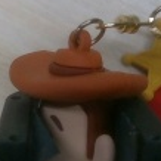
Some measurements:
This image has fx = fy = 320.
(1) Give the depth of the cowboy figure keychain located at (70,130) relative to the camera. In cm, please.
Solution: Looks like 8.8 cm.
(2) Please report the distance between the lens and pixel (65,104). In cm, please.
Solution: Somewhere near 8.9 cm.
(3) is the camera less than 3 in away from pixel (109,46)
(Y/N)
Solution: N.
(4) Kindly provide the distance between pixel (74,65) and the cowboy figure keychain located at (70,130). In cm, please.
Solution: The distance is about 1.8 cm.
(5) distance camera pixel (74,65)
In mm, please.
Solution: 87 mm.
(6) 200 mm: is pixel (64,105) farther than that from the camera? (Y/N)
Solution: N.
